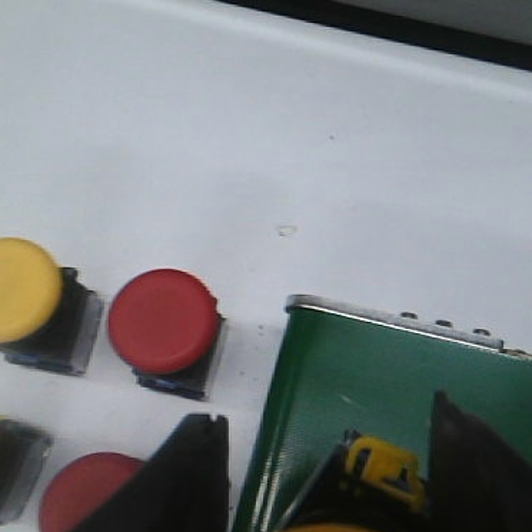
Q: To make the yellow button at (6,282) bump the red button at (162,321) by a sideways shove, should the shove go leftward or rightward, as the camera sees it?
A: rightward
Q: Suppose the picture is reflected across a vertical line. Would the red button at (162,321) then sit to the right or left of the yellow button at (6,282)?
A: left
